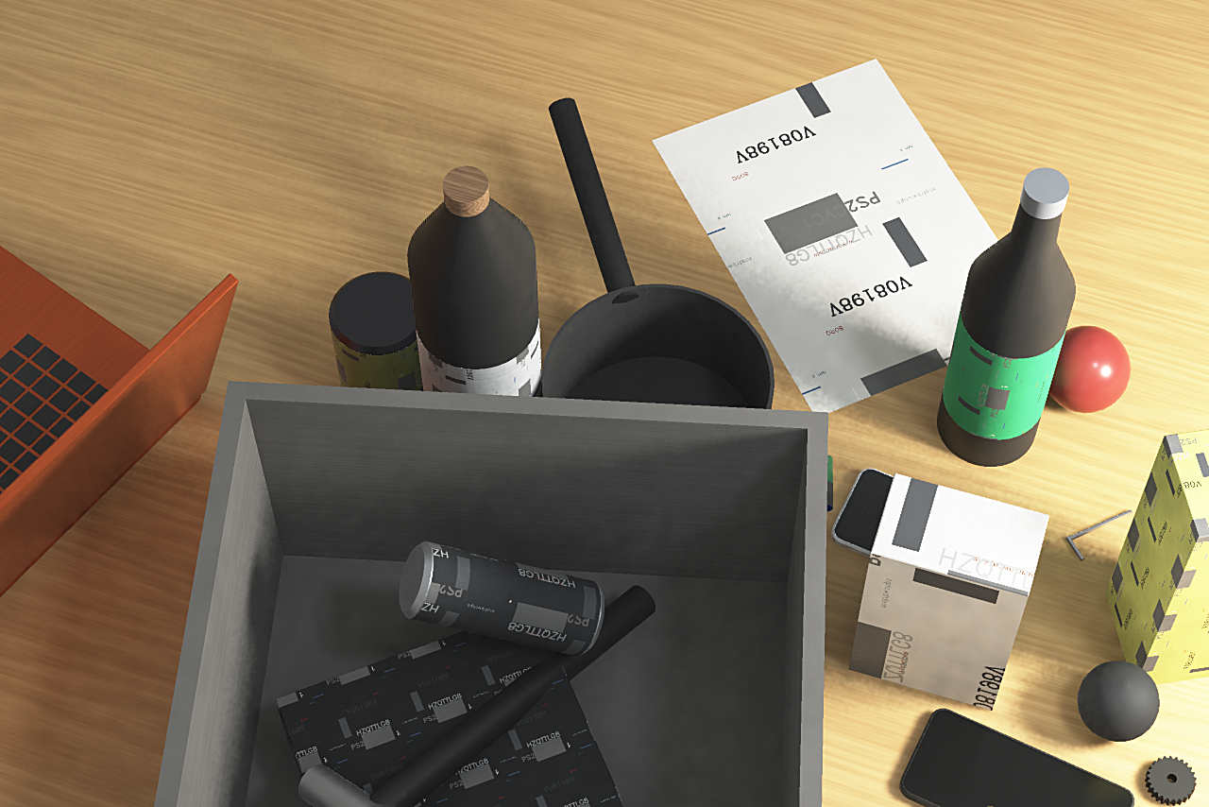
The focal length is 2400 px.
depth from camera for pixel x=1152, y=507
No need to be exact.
1.6 metres, roughly.
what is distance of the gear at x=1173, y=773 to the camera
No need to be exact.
I'd estimate 1.7 metres.
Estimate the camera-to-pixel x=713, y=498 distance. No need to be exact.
1.7 metres or so.
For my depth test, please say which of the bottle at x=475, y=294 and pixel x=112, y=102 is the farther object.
Pixel x=112, y=102 is the more distant one.
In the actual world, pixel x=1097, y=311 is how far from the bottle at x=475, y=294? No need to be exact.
I'd say 0.6 metres.
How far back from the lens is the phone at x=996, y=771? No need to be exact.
The phone at x=996, y=771 sits about 1.7 metres away.
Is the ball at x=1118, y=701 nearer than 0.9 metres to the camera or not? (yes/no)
No
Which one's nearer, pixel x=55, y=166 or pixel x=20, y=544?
That's pixel x=20, y=544.
